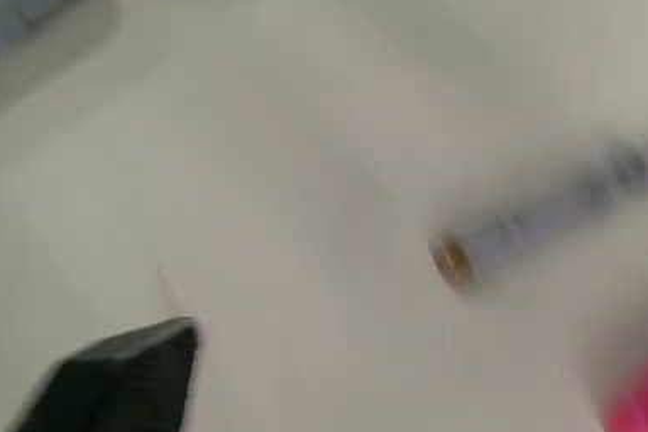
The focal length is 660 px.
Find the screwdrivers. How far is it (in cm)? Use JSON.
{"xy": [593, 192], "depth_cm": 19.7}
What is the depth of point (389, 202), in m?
0.201
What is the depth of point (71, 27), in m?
0.217
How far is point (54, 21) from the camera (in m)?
0.217
